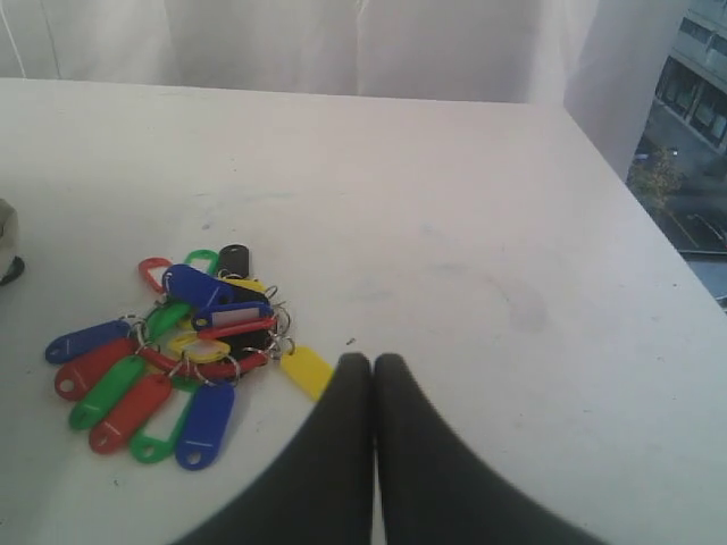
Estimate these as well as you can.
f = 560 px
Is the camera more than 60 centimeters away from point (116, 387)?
no

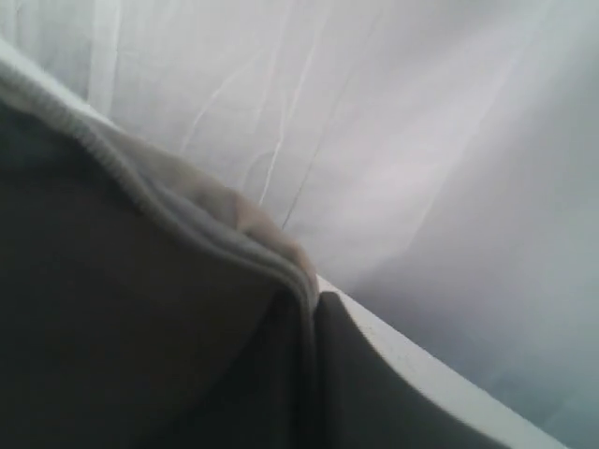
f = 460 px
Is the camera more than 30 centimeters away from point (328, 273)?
yes

